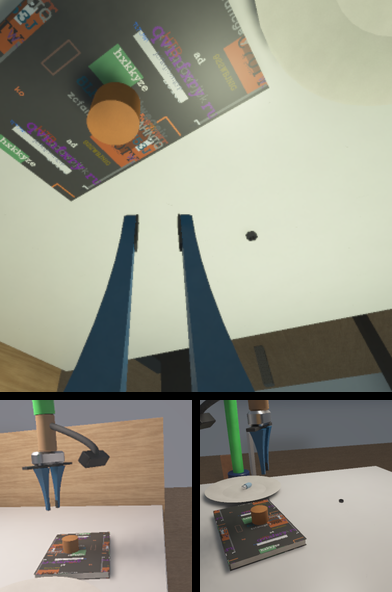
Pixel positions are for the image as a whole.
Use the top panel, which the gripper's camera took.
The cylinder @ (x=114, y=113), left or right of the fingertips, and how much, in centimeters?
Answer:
left by 3.1 centimeters
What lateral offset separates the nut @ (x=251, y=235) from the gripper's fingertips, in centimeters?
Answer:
right by 12.2 centimeters
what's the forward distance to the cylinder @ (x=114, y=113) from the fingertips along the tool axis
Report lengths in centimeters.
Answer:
7.9 centimeters
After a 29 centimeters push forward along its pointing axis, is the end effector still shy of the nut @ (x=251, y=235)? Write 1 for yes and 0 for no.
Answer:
0
